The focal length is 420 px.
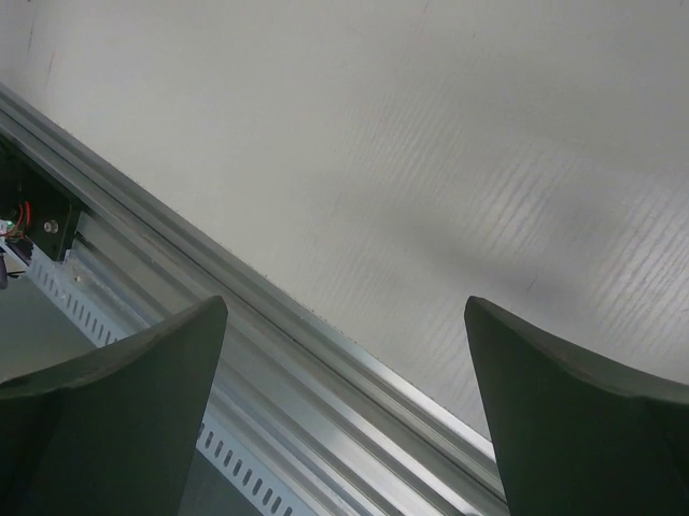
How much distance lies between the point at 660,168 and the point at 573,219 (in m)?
0.044

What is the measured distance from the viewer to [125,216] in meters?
0.374

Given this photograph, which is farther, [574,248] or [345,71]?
[345,71]

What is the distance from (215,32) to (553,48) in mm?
233

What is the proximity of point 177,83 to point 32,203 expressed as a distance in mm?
213

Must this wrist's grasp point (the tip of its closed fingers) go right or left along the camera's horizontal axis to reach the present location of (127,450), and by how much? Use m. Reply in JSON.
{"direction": "left", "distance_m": 0.044}

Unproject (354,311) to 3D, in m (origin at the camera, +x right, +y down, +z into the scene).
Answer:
(0.004, 0.036, 0.280)

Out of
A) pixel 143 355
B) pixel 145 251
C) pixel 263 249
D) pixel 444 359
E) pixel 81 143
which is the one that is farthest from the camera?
pixel 81 143

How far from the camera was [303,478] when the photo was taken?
1.002 feet

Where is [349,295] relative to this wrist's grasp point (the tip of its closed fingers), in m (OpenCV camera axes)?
(0.002, 0.008, 0.131)

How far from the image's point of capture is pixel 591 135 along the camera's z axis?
0.703ft

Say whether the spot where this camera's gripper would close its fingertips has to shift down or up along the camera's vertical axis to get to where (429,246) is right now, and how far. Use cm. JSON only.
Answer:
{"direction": "up", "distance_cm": 2.4}

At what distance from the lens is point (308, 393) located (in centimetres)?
30.0

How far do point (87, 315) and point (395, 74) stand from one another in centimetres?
36.4

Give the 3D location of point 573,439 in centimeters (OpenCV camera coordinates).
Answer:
(4.3, 3.5, 8.0)

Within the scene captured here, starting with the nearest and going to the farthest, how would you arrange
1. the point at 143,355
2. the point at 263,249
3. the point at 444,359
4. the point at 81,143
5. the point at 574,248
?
the point at 143,355, the point at 574,248, the point at 444,359, the point at 263,249, the point at 81,143

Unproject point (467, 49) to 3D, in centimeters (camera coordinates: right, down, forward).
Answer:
(6.7, -11.7, 23.7)

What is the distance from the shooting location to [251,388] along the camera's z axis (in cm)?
32.3

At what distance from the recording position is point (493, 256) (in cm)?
23.9

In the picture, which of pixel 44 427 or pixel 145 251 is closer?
pixel 44 427

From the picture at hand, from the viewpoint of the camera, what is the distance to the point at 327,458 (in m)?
0.296

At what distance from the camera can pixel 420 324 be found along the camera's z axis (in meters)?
0.261

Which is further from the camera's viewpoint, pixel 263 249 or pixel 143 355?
pixel 263 249

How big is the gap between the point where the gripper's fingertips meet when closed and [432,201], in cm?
12.5

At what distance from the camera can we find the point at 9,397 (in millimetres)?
62

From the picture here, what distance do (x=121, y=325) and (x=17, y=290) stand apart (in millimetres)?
182

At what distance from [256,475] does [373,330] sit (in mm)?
160
